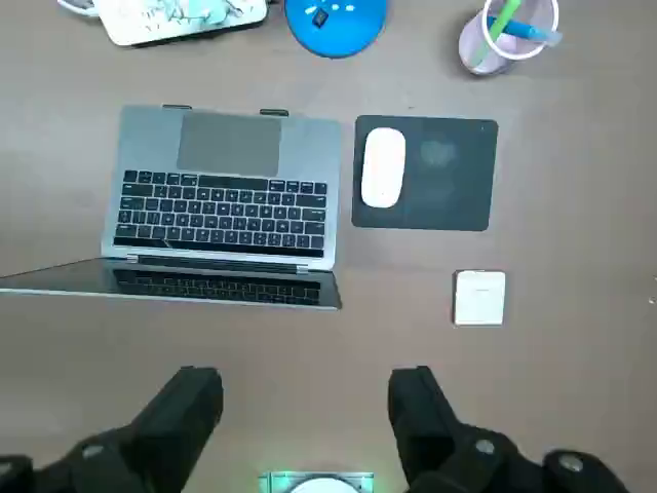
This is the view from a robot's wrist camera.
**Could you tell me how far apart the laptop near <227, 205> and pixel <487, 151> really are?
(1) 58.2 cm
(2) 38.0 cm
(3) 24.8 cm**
(2)

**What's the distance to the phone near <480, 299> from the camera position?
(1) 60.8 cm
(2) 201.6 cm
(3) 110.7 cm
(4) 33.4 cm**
(1)

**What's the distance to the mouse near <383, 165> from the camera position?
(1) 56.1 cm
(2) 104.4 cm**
(1)

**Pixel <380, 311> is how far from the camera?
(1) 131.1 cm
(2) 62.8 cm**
(2)

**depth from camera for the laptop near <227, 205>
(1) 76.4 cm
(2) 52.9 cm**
(2)

